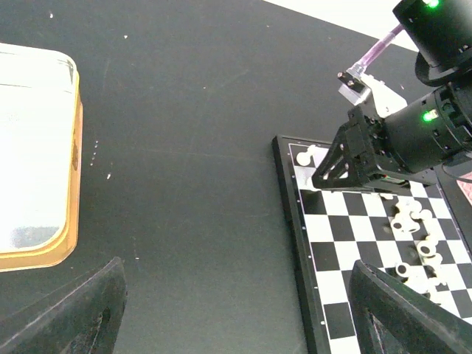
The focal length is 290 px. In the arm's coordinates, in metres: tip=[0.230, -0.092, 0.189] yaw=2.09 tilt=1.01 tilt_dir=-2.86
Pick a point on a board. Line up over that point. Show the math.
Board: at (338, 228)
Spot straight below the gripper: (161, 317)
Gap right in the image ≈ 0.185 m
Gap up in the image ≈ 0.099 m
Image right, in the arm's axes = (cos(yaw), sin(yaw)) = (cos(2.09), sin(2.09)) = (-0.496, 0.868)
Image up, in the arm's axes = (-sin(yaw), cos(yaw)) = (-0.868, -0.496)
Move = gap right × image right + gap up × image up = 0.185 × (-0.496, 0.868) + 0.099 × (-0.868, -0.496) = (-0.178, 0.111) m
Target = tip + move = (0.230, -0.092) + (-0.178, 0.111) = (0.052, 0.019) m
Distance to move = √((-0.178)² + 0.111²) = 0.210 m
Lined up before moving (within 0.02 m)? 0.210 ≥ 0.02, so no
